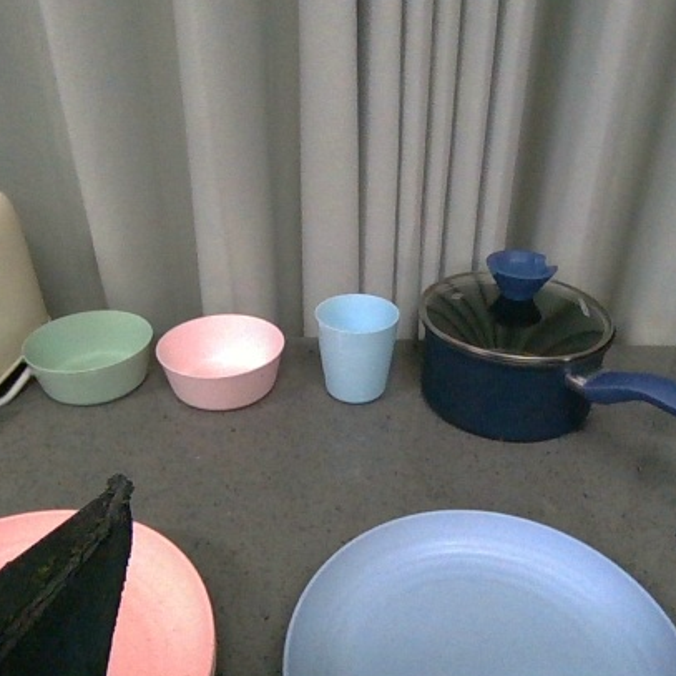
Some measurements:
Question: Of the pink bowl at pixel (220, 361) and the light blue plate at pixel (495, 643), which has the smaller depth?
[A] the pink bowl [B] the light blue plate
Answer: [B]

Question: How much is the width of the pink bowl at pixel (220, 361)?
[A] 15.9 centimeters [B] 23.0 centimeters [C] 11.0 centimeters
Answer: [C]

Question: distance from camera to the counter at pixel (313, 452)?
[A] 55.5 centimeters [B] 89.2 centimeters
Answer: [A]

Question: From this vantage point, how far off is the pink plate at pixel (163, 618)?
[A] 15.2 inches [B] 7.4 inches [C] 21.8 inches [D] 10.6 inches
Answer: [A]

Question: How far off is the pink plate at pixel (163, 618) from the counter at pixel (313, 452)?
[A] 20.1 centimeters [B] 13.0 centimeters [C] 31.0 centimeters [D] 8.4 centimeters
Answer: [A]

